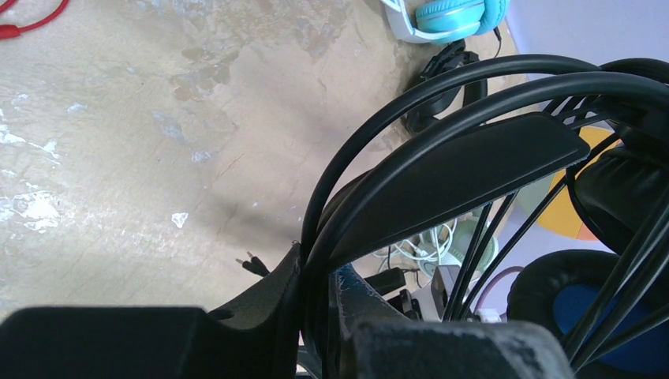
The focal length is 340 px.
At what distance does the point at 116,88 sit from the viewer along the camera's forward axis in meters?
0.283

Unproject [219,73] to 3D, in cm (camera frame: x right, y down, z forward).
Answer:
(-11.7, -11.7, 33.0)

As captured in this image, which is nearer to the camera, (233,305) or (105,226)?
(233,305)

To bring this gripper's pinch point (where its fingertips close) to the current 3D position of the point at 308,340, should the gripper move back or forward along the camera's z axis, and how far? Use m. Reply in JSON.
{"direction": "back", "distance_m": 0.031}

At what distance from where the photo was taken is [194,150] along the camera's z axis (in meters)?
0.339

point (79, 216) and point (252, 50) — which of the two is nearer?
point (79, 216)

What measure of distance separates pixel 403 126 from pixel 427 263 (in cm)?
24.4

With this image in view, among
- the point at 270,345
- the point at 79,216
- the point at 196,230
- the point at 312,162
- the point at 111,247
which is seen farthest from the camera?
the point at 312,162

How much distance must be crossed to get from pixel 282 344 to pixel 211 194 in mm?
311

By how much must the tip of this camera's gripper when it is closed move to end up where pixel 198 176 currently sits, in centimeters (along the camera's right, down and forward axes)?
(-13.9, -4.2, 20.2)

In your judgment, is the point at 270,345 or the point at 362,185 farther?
the point at 362,185

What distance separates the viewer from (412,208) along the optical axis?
0.349ft

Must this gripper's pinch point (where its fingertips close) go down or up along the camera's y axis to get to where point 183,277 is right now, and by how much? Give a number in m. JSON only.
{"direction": "down", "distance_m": 0.070}

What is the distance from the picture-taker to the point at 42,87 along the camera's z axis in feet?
0.834

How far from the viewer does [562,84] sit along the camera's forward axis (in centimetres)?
9.8

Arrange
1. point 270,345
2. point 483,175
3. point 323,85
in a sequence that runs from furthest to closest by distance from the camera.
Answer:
point 323,85 > point 483,175 > point 270,345

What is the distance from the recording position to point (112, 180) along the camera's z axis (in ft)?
0.993

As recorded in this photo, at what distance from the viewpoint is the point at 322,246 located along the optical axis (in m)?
0.109

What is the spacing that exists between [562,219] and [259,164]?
2.170 ft

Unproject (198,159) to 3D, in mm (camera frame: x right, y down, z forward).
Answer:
(-144, -34, 345)

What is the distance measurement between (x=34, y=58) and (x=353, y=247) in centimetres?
29.2

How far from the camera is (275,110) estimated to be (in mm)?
380

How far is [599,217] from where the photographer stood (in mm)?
167

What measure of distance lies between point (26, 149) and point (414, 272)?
577 mm

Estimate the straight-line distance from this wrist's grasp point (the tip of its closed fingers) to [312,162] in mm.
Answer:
296

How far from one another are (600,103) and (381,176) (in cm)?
7.7

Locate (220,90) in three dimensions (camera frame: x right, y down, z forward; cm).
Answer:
(-11.9, -10.2, 33.6)
